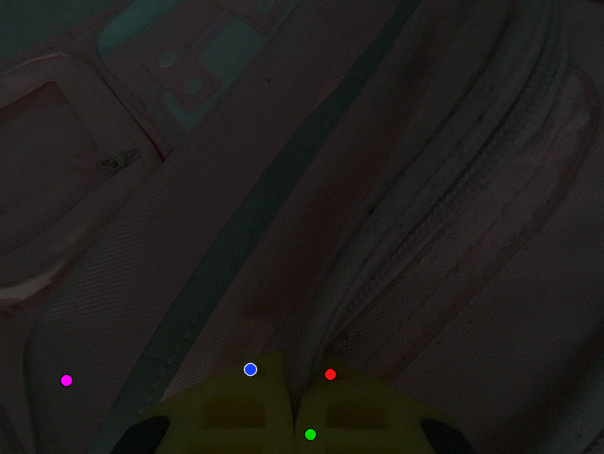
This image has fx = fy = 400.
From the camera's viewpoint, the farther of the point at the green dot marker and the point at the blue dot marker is the point at the blue dot marker.
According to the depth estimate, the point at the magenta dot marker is 117 mm from the camera.
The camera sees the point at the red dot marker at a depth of 80 mm.
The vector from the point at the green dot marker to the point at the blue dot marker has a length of 24 mm.
